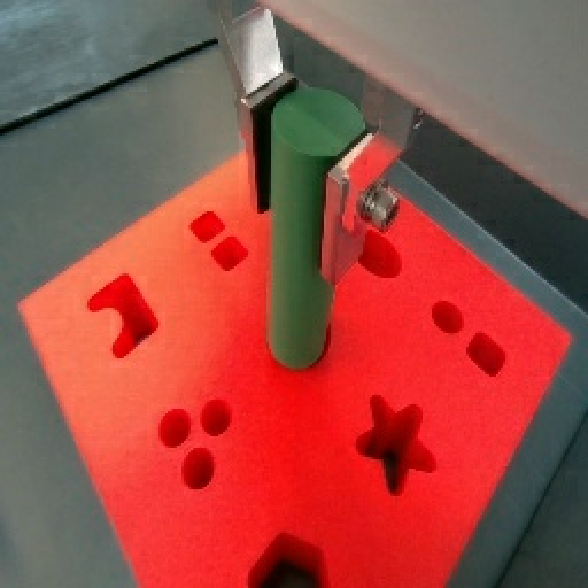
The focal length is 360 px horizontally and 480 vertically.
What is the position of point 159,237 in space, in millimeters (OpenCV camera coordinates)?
(-84, -28, 235)

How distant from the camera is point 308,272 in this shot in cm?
14.6

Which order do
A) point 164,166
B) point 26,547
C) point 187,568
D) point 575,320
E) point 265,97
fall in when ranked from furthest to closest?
point 164,166, point 575,320, point 26,547, point 187,568, point 265,97

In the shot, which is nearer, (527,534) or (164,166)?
(527,534)

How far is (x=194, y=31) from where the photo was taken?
0.456 m

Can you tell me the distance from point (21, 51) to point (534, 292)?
520mm

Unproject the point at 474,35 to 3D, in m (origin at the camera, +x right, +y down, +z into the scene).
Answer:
(0.033, -0.034, 0.062)

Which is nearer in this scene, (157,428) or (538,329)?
(157,428)

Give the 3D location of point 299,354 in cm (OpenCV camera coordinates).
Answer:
(0.6, 2.3, 18.0)

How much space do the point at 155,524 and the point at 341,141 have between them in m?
0.140

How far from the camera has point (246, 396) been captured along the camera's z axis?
0.183 meters

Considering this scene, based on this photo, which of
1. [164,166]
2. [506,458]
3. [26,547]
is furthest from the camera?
[164,166]

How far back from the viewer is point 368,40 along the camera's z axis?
0.248ft

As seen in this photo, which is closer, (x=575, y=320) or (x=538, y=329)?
(x=538, y=329)

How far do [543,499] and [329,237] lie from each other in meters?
0.186

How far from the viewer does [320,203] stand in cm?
12.5

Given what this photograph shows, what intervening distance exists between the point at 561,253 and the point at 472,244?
0.063 meters

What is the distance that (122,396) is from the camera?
18.1 cm

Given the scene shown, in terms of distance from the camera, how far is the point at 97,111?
15.46 inches

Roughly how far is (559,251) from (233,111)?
323mm

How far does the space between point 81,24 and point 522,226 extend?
47.6 centimetres

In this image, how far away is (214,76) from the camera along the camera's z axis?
431 millimetres

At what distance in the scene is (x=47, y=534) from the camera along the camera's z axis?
19.6 centimetres
